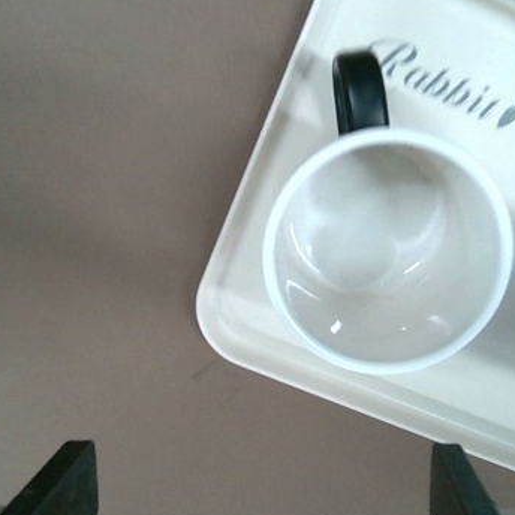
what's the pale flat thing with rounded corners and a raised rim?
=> it's a tray.
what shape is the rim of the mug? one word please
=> round
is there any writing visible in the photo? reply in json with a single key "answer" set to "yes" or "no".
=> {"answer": "yes"}
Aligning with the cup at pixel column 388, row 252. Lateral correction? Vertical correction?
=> right 0.057m, up 0.052m
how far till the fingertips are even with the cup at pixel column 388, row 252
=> 0.147m
